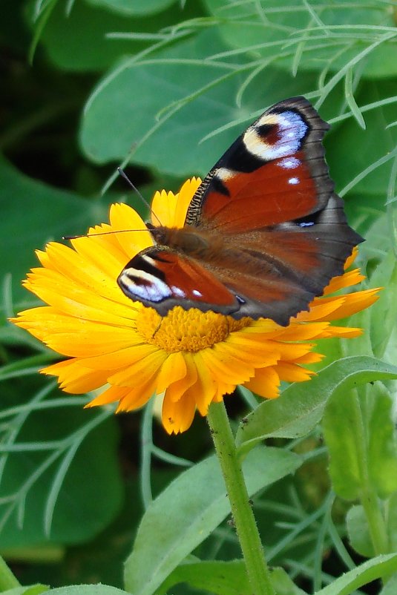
How wide does the orange flower near (171, 338) measure? Tell me briefly. -> The orange flower near (171, 338) has a width of 2.2 inches.
how long the flower center disc near (185, 328) in real life
Tell me briefly. -> The estimate for the length of the flower center disc near (185, 328) is 0.8 inches.
I want to know how far the orange flower near (171, 338) is from the camera. Tell me briefly. -> The estimated depth of the orange flower near (171, 338) from the camera is 7.6 inches.
